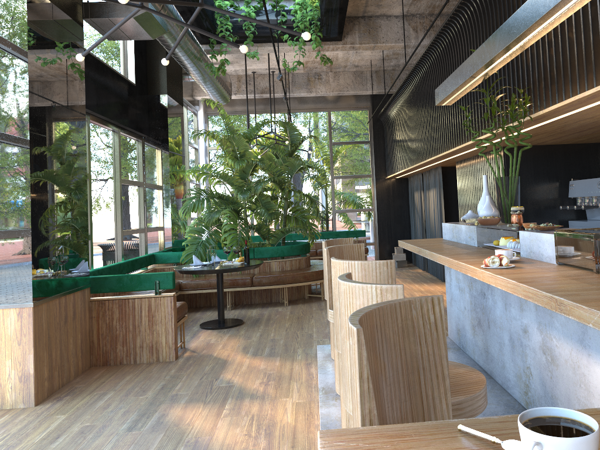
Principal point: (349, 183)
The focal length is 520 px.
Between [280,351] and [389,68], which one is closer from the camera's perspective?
[280,351]

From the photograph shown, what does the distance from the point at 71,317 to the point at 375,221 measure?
842 centimetres

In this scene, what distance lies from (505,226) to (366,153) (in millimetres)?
8962

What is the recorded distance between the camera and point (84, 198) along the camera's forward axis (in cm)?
495

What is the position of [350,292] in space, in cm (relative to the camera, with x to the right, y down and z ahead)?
(0, 39, 187)

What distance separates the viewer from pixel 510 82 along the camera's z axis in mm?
4685

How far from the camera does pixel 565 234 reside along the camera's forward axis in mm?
2491

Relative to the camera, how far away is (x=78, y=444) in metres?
3.23

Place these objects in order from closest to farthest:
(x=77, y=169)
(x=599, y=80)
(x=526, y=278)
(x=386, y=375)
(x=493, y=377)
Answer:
(x=386, y=375)
(x=526, y=278)
(x=599, y=80)
(x=493, y=377)
(x=77, y=169)

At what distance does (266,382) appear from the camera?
422 cm

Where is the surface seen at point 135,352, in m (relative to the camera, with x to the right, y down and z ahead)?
(-2.04, 1.61, 4.97)

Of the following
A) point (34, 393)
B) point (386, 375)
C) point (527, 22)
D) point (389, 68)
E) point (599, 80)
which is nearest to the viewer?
point (386, 375)

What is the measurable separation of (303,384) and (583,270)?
257 cm

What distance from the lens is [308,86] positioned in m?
11.6

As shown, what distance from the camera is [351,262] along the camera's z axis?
8.59ft

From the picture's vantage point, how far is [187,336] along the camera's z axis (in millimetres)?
5968

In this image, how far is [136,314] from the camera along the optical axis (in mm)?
4983

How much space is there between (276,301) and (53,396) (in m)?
4.00

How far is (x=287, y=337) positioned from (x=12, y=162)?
317 centimetres

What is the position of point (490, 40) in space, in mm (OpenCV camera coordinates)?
(921, -933, 3402)

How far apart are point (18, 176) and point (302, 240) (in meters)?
8.55

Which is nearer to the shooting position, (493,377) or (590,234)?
(590,234)

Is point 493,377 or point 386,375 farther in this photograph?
point 493,377
